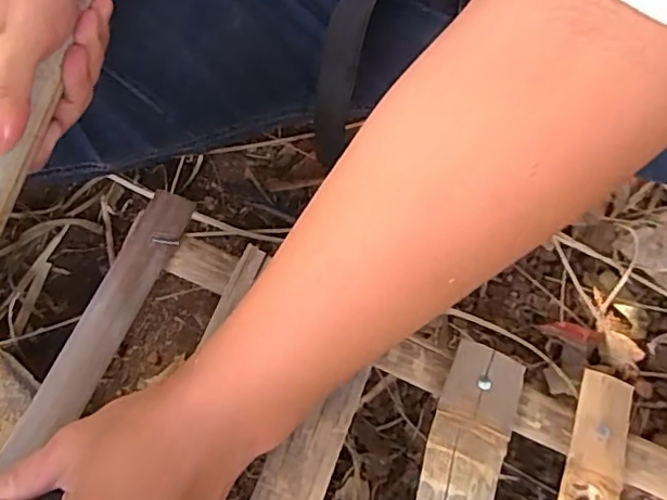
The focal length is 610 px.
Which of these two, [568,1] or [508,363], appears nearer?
[568,1]

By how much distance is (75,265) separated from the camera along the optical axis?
1.349ft

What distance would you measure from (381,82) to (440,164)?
0.184m

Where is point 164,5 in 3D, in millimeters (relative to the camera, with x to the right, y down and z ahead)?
(-98, -142, 332)

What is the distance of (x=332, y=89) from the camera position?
37.4 cm

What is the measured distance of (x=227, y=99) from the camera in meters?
0.364

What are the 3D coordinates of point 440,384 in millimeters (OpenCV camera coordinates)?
(54, 72, 360)

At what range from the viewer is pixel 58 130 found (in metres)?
0.249

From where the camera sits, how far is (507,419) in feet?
1.160

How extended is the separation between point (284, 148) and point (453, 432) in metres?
0.247

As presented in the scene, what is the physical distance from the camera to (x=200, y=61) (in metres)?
0.343

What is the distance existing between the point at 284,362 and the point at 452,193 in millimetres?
93

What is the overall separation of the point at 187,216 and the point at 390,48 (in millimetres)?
162

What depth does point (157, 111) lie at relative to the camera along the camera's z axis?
33.7cm

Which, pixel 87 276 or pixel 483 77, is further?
pixel 87 276

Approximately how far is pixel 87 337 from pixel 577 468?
0.265m

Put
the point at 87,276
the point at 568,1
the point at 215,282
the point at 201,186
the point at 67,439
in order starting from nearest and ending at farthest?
the point at 568,1 < the point at 67,439 < the point at 215,282 < the point at 87,276 < the point at 201,186

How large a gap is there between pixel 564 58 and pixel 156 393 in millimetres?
205

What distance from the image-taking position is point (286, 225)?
459 millimetres

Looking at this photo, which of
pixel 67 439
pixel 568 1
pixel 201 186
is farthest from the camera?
pixel 201 186

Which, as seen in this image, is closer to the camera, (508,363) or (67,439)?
(67,439)

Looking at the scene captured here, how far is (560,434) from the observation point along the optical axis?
1.206 feet

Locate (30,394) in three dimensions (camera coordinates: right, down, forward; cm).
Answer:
(-16.9, 8.1, 32.0)
